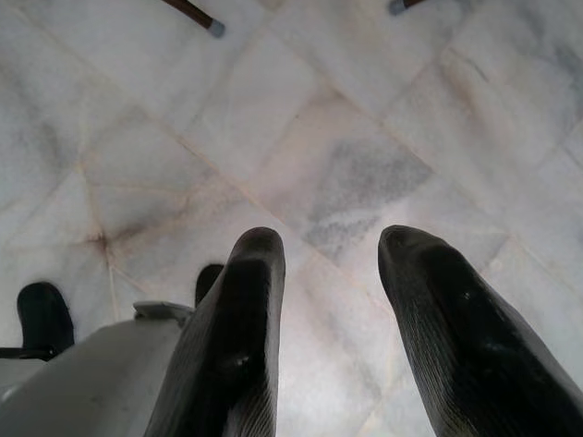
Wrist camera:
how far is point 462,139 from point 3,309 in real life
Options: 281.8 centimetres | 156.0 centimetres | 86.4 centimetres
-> 86.4 centimetres
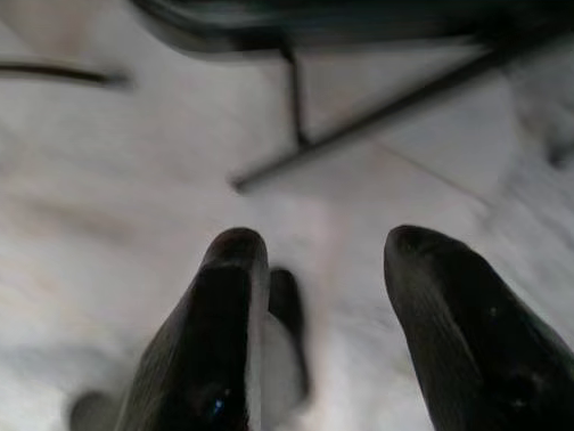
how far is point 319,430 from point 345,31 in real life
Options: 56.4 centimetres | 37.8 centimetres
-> 56.4 centimetres
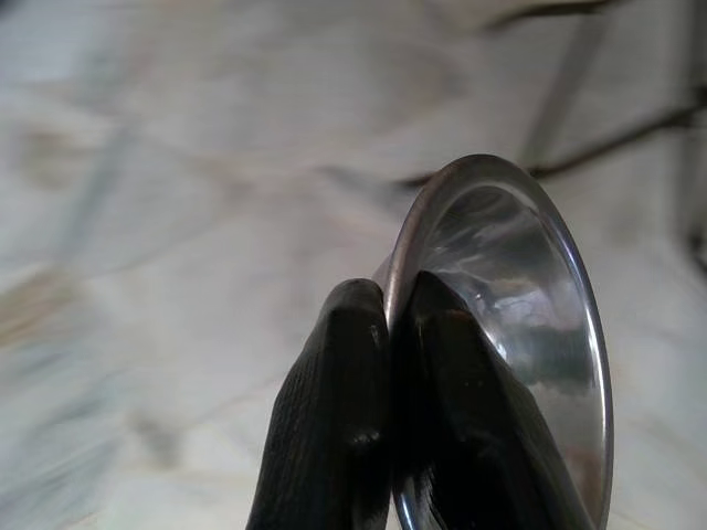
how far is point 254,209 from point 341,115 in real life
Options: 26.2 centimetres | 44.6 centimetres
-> 26.2 centimetres
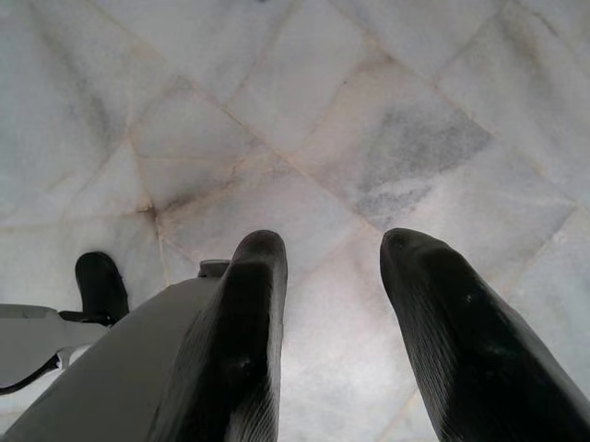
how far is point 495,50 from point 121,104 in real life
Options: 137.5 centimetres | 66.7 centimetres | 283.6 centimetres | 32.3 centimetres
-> 66.7 centimetres
